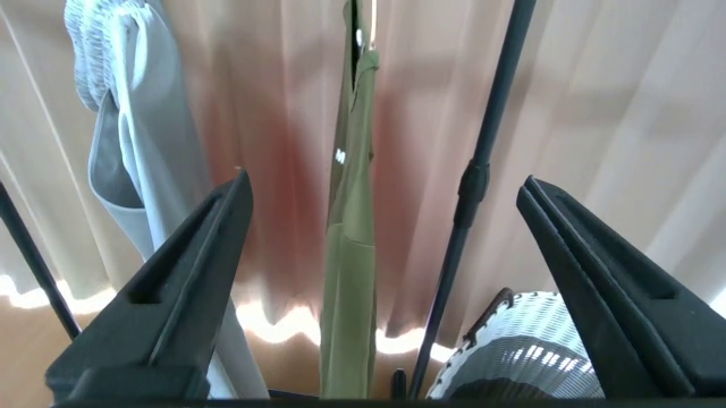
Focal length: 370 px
The spot at <457, 58> is how far from the camera? Use cm. 66 cm
The spot at <412, 295> is how far from the camera? Use cm. 105 cm
The spot at <18, 339> is how far from the camera? Use cm. 104 cm
The spot at <253, 160> is how far from the camera? Use cm. 81 cm
The spot at <211, 47> is how far from the camera? Use cm. 66 cm
The spot at <413, 31> is how far from the camera? Use cm. 63 cm
The spot at <705, 23> — depth? Use cm. 61 cm
Q: distance between the spot at <705, 23> and the spot at <211, 47>? Use cm. 85 cm
